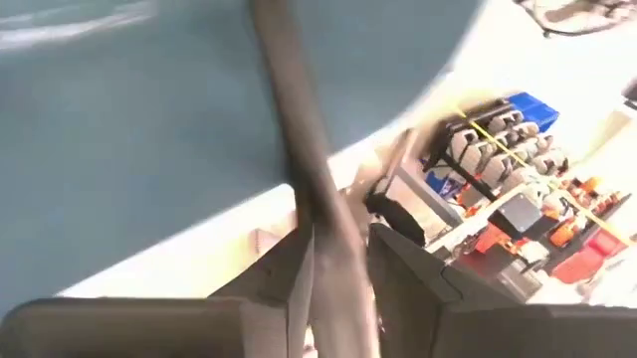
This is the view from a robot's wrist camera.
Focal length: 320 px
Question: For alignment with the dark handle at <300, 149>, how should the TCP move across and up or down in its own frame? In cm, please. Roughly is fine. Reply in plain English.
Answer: The alignment correction needed for the dark handle at <300, 149> in the gripper's frame is 2 centimetres left and 2 centimetres up.

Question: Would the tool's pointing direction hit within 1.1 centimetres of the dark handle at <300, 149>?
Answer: no

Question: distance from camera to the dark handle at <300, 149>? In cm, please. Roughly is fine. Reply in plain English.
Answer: The dark handle at <300, 149> appears at a camera distance of 13 centimetres.

